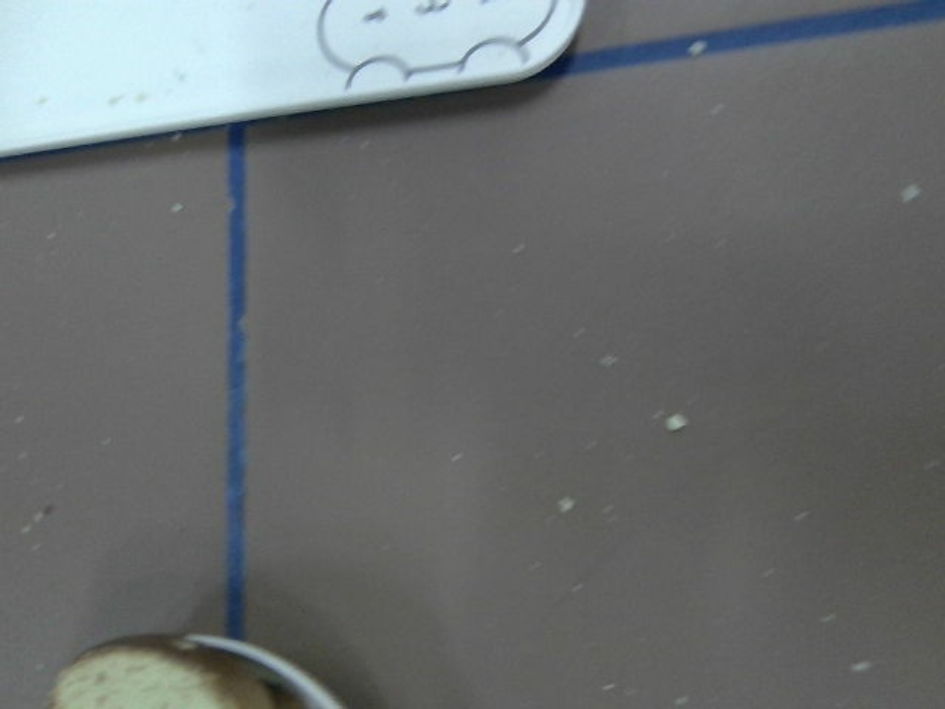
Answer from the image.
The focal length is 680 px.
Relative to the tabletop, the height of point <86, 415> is 0.00 metres.
